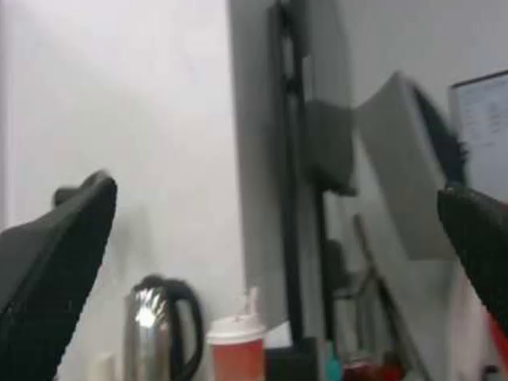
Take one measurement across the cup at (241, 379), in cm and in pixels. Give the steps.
Real size ≈ 6.9 cm
Opposite edges: (215, 379), (263, 379)
Apparent size = 263 - 215 = 48 px
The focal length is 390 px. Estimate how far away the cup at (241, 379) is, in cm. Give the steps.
Depth = focal length · real size / apparent size = 390 · 6.9 / 48 = 56.1 cm
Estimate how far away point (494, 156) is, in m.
2.531
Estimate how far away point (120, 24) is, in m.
1.155
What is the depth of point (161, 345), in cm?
93.0
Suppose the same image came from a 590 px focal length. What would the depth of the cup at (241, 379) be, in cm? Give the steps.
Depth = focal length · real size / apparent size = 590 · 6.9 / 48 = 84.8 cm
